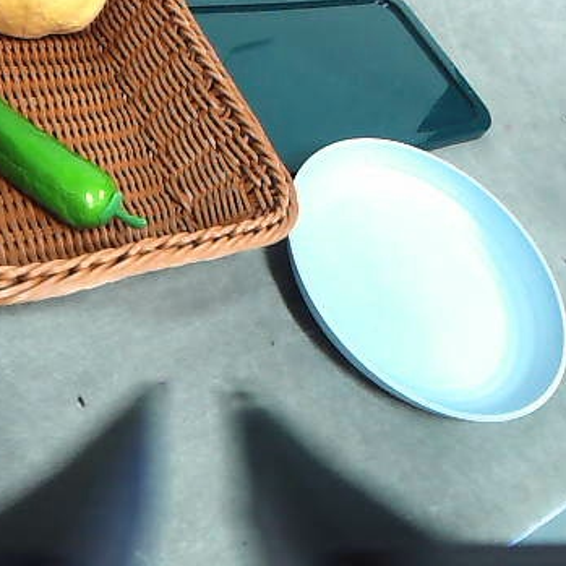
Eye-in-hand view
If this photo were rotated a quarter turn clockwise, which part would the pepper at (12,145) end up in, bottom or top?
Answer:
top
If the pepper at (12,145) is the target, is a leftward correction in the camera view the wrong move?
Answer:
no
